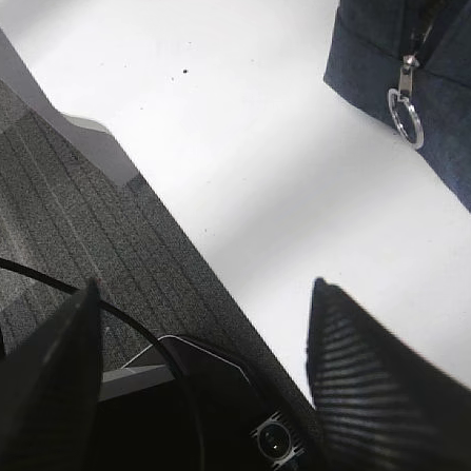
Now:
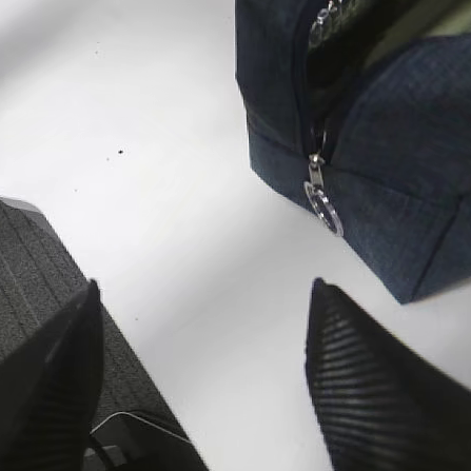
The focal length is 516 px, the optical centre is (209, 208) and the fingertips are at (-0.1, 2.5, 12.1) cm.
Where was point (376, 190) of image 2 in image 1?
[469, 97]
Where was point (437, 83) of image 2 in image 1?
out of view
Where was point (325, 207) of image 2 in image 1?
[409, 116]
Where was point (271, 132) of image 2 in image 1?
[367, 28]
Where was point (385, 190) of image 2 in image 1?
out of view
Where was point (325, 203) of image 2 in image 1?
[409, 111]
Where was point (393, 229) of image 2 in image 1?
out of view
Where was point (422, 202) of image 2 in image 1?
out of view
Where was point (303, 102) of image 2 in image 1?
out of view
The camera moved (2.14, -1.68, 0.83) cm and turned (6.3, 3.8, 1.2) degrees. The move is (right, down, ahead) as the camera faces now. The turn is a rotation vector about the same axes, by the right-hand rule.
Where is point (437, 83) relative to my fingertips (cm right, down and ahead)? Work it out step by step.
Same point in image 1: out of view, so can't triangulate
Estimated depth ≈ 16.7 cm
Right of the camera = (x − centre x) × depth ÷ focal length = (437 − 209) × 16.7 ÷ 516 = 7.4 cm
Down from the camera = (y − centre y) × depth ÷ focal length = (83 − 208) × 16.7 ÷ 516 = -4.0 cm
From the fingertips = (right, down, depth) − fingertips = (7.4, -4.0, 16.7) − (-0.1, 2.5, 12.1) = (7.5, -6.5, 4.6) cm
If I closed now, would that point be between the fingertips? no
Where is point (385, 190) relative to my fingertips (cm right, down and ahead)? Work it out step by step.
Same point in image 1: out of view, so can't triangulate
Estimated depth ≈ 21.3 cm
Right of the camera = (x − centre x) × depth ÷ focal length = (385 − 209) × 21.3 ÷ 516 = 7.3 cm
Down from the camera = (y − centre y) × depth ÷ focal length = (190 − 208) × 21.3 ÷ 516 = -0.7 cm
From the fingertips = (right, down, depth) − fingertips = (7.3, -0.7, 21.3) − (-0.1, 2.5, 12.1) = (7.4, -3.2, 9.2) cm
If I closed now, would that point be between the fingertips? no
